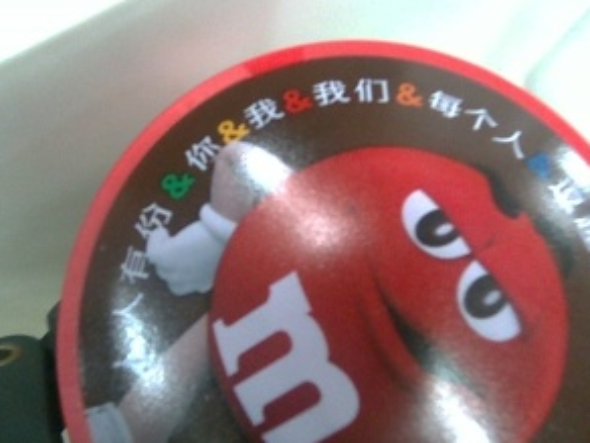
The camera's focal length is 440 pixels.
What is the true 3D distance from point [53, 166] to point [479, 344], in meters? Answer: 0.057 metres
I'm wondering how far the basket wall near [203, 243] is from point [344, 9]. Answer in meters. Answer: Not visible
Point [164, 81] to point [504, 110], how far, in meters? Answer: 0.043 metres
